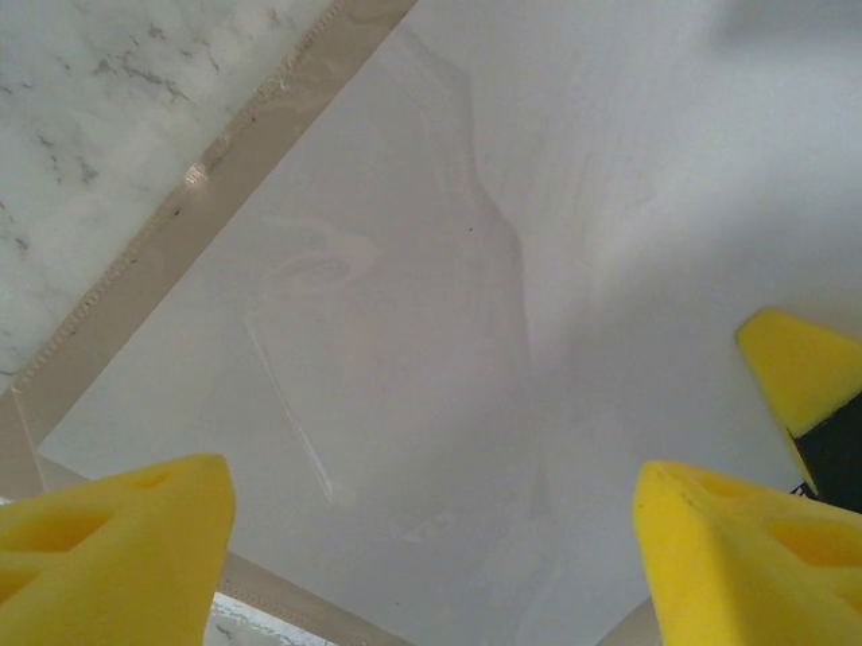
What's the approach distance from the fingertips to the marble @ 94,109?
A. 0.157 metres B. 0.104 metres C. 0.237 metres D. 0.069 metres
D
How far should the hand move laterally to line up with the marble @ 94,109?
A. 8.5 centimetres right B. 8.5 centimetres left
B
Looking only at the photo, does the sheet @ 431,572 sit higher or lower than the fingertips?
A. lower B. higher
A
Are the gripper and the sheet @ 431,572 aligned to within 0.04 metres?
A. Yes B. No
B
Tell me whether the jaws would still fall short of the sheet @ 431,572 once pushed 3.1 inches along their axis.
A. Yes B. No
B
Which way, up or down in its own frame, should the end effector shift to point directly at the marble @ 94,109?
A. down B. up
B
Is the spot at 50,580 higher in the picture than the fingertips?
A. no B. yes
A
